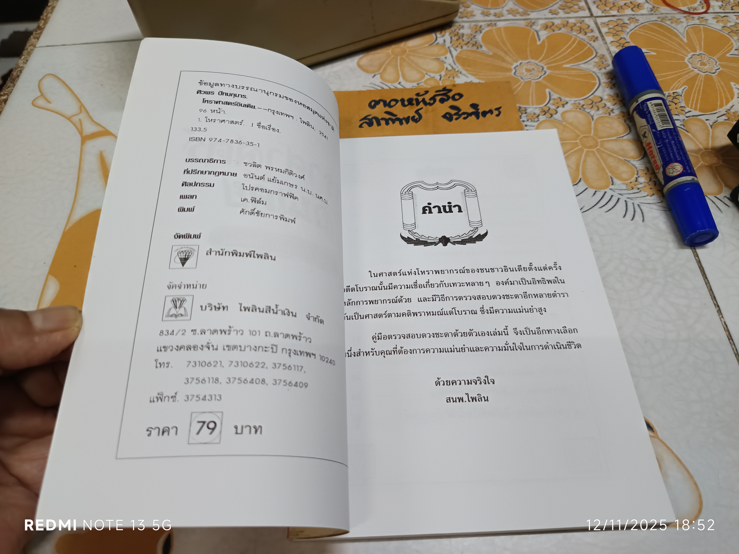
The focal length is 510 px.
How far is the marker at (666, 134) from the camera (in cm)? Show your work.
Edges: (624, 47), (704, 244)
Real span parallel to the image plane ~ 12.1 cm
Span in the image = sqrt((704 - 624)**2 + (244 - 47)**2) = 213 px
Depth = focal length * real span / span in the image = 510 * 12.1 / 213 = 29.0 cm
